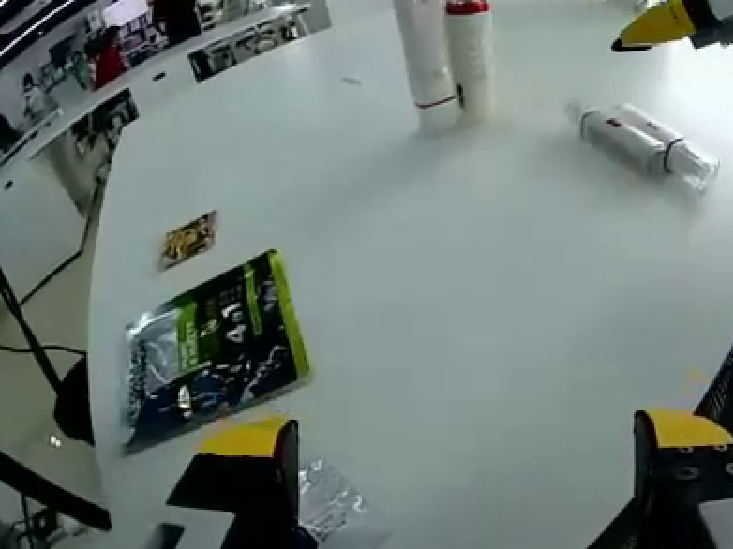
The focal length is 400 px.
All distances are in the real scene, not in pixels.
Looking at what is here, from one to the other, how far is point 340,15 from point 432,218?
2.726m

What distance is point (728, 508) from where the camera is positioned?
0.043m

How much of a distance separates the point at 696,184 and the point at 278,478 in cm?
35.2

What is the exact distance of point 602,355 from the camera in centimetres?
18.1

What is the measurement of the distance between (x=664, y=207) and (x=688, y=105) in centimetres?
23.4

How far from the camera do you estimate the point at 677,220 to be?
0.729 feet

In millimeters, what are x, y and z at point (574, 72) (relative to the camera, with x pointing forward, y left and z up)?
(436, -274, 279)

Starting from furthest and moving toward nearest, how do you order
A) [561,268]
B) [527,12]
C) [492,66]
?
[527,12], [492,66], [561,268]

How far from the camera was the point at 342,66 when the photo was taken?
639 mm

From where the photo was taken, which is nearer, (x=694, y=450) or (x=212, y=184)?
(x=694, y=450)

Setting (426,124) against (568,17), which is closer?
(426,124)

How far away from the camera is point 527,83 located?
432 millimetres

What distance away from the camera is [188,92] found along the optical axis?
2.862 feet

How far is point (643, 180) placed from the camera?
259 mm

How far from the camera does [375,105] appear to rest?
471mm

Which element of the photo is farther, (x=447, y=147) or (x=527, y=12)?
(x=527, y=12)

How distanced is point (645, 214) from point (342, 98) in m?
0.424

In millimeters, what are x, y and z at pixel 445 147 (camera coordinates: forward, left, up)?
(360, -73, 122)

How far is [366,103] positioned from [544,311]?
1.239 feet

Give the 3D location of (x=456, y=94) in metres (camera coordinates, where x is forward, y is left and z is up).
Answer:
(0.364, -0.085, 0.182)

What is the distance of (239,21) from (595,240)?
10.195 feet

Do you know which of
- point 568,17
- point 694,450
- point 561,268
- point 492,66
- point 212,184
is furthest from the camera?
point 568,17

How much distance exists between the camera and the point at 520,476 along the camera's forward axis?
155 millimetres
